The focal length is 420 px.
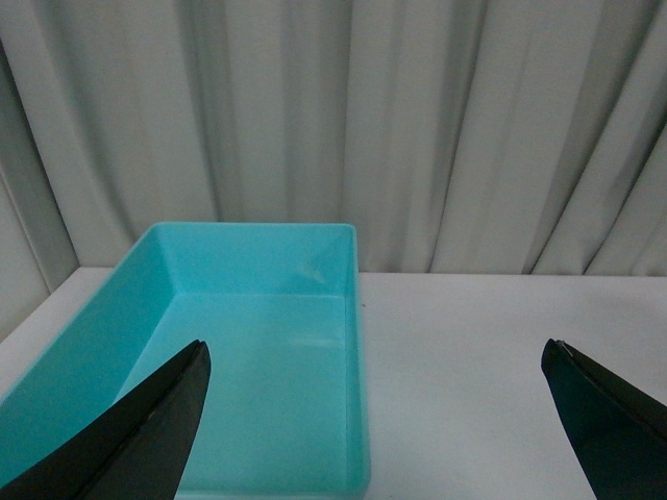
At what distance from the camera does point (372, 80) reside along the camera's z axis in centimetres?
43.5

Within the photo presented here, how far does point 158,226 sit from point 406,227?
308 mm

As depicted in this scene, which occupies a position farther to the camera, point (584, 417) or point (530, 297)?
point (530, 297)

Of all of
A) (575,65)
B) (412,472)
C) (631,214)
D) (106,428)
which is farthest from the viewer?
(631,214)

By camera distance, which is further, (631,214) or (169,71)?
(631,214)

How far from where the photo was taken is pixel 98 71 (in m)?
0.446

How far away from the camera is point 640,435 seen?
7.3 centimetres

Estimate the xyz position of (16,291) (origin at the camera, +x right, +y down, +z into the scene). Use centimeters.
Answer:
(-37.6, 4.2, 48.8)

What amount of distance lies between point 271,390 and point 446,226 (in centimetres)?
30.1

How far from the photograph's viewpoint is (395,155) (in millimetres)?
488

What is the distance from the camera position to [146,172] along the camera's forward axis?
0.509m

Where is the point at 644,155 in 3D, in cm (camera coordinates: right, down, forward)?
(36.7, -11.8, 48.5)

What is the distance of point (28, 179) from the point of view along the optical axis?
1.611 feet

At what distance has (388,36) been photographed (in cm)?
41.1

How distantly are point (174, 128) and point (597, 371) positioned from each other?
473mm

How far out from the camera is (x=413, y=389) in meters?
0.417

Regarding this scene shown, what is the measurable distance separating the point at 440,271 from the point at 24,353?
0.517m

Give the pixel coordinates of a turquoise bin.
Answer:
(360, 344)
